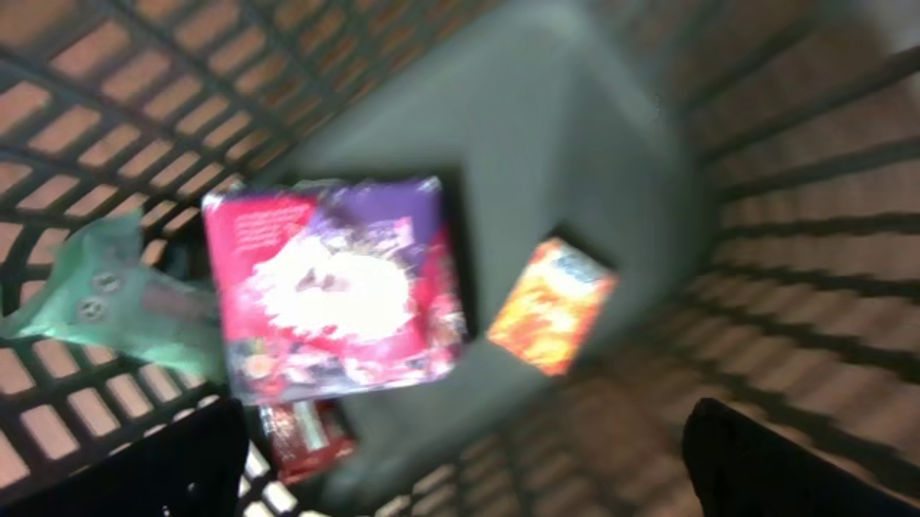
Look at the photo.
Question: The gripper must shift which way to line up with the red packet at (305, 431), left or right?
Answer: left

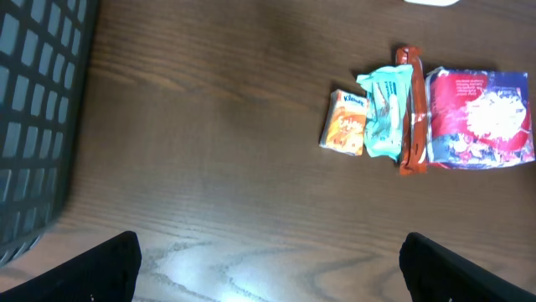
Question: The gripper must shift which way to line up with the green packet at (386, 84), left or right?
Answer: right

